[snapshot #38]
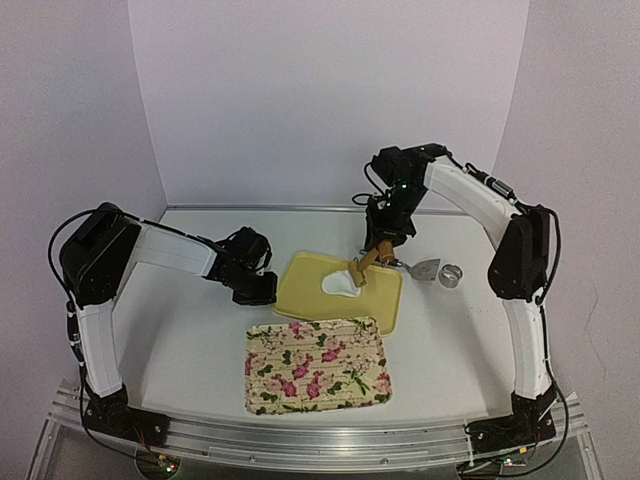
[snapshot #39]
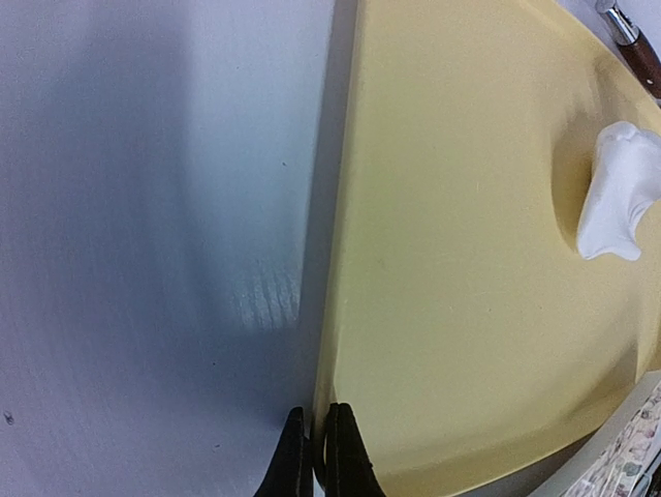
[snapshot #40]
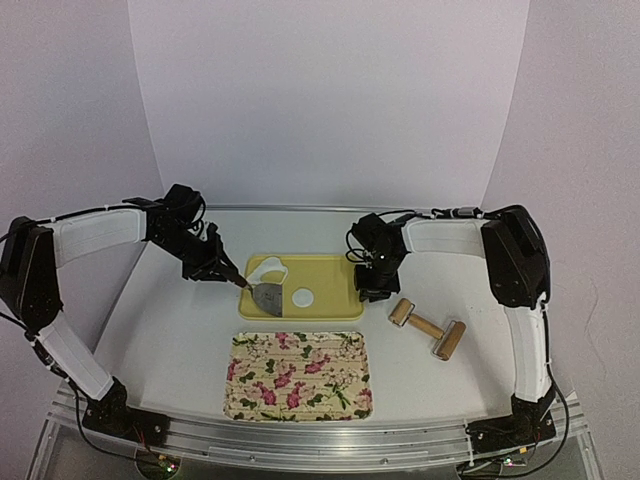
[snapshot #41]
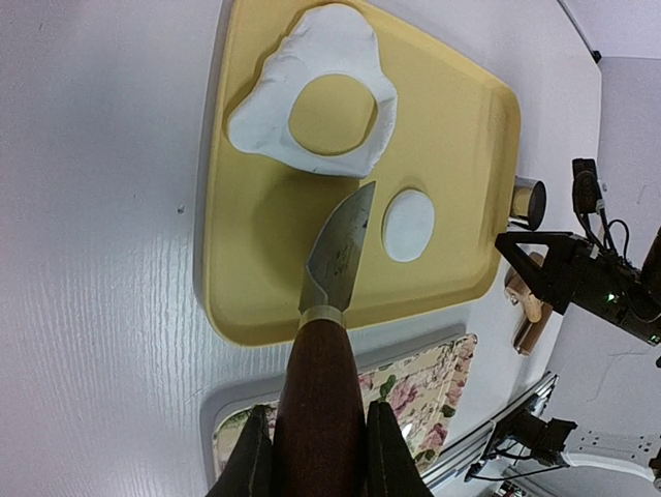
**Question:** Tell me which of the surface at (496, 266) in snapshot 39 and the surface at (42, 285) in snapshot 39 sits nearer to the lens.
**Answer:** The nearer one is the surface at (42, 285) in snapshot 39.

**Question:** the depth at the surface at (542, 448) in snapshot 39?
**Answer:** 134 millimetres.

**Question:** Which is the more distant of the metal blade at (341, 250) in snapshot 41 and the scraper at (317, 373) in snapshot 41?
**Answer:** That's the metal blade.

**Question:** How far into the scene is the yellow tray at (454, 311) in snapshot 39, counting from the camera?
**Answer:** Roughly 114 millimetres.

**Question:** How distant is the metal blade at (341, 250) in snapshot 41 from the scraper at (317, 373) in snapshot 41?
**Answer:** approx 77 millimetres

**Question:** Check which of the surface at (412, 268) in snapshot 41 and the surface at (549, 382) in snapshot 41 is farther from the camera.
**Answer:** The surface at (549, 382) in snapshot 41, by depth.

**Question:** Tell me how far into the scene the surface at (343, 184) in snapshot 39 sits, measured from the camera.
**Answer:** The surface at (343, 184) in snapshot 39 sits about 100 millimetres away.

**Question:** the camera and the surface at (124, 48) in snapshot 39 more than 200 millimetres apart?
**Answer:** No.

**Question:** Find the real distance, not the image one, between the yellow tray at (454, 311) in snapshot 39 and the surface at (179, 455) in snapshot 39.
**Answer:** Around 101 millimetres.

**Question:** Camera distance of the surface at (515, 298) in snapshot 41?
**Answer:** I'd say 401 millimetres.

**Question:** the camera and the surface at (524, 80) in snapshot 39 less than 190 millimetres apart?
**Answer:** Yes.

